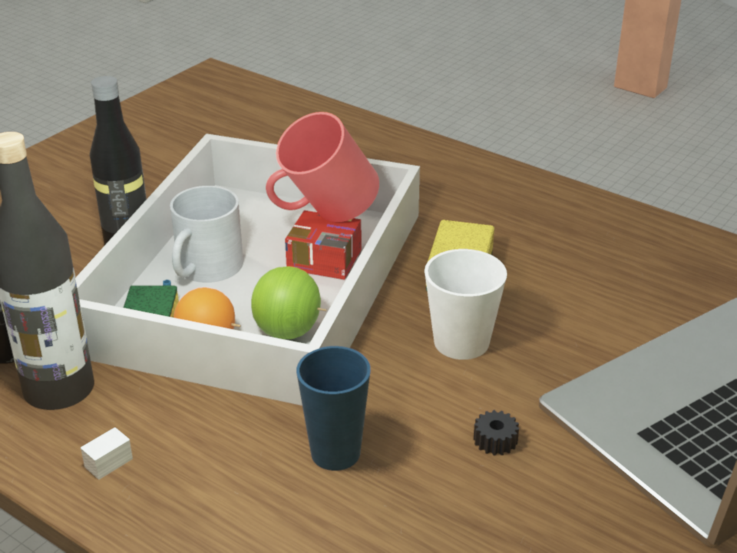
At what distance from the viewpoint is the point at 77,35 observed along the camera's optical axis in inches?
150.69

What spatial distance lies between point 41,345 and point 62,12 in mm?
3108

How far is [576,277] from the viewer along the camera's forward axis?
4.561ft

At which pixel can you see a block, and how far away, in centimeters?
[107,453], 110.5 centimeters

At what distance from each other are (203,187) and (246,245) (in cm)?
9.9

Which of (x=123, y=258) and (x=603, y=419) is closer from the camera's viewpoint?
(x=603, y=419)

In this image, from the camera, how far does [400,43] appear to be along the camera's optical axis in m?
3.769

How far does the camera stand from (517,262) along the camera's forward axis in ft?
4.651

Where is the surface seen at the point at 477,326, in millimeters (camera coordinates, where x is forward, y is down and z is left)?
(1228, 54, -118)

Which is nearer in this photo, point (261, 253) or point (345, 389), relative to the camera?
point (345, 389)

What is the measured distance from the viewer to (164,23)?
3.912 m

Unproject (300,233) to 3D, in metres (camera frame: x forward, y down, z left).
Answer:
(1.380, -0.052, 0.083)

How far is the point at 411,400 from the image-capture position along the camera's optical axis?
1.206 metres

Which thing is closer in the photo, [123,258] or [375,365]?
[375,365]

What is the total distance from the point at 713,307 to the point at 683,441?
0.258m

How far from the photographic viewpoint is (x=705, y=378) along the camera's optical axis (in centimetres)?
121.6

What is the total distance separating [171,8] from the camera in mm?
4019

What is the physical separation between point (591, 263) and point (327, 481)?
49.1 cm
